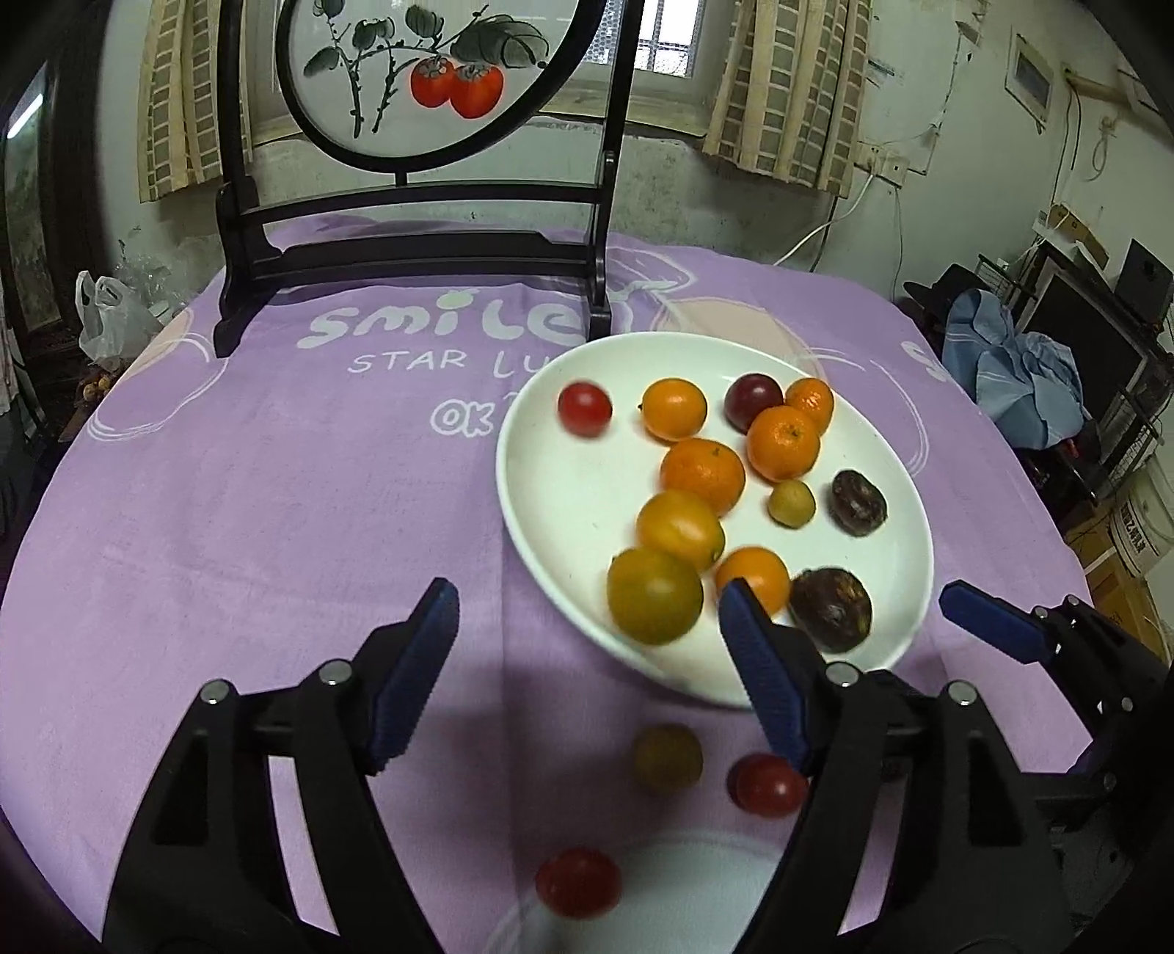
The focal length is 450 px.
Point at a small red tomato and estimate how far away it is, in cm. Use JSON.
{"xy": [585, 405], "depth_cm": 24.8}
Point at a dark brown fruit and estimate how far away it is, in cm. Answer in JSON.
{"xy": [829, 601], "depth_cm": 17.6}
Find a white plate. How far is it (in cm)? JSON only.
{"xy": [572, 494], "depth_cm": 23.5}
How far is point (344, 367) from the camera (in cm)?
28.4
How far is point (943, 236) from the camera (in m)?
0.872
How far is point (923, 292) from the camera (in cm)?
89.5
